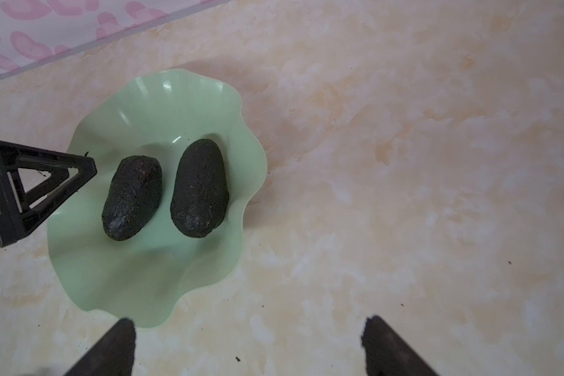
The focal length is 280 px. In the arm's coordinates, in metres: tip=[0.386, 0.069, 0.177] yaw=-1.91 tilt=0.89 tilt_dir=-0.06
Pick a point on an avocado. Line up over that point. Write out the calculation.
Avocado: at (200, 198)
Spot straight below the gripper: (306, 305)
Gap right in the picture: about -0.083 m
Gap up in the picture: about 0.085 m
Picture right, in the arm's axes = (cos(yaw), sin(yaw)) = (cos(-1.91), sin(-1.91)) = (-0.333, -0.943)
Picture up, in the arm's axes = (-sin(yaw), cos(yaw)) = (0.943, -0.333)
Move = gap right * picture right + gap up * picture up = -0.083 * (-0.333, -0.943) + 0.085 * (0.943, -0.333) = (0.108, 0.050) m
Target = tip + move = (0.386, 0.069) + (0.108, 0.050) = (0.494, 0.119) m
Length of the move = sqrt(0.108^2 + 0.050^2) = 0.119 m
Lined up to begin with (within 0.02 m)? 0.119 >= 0.02, so no
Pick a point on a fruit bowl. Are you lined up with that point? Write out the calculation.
Fruit bowl: at (130, 279)
Spot straight below the gripper: (306, 305)
Gap right in the picture: about -0.154 m
Gap up in the picture: about 0.022 m
Picture right, in the arm's axes = (cos(yaw), sin(yaw)) = (cos(-1.91), sin(-1.91)) = (-0.333, -0.943)
Picture up, in the arm's axes = (-sin(yaw), cos(yaw)) = (0.943, -0.333)
Move = gap right * picture right + gap up * picture up = -0.154 * (-0.333, -0.943) + 0.022 * (0.943, -0.333) = (0.072, 0.138) m
Target = tip + move = (0.386, 0.069) + (0.072, 0.138) = (0.458, 0.207) m
Length of the move = sqrt(0.072^2 + 0.138^2) = 0.156 m
Lined up (within 0.02 m)? 0.156 >= 0.02, so no
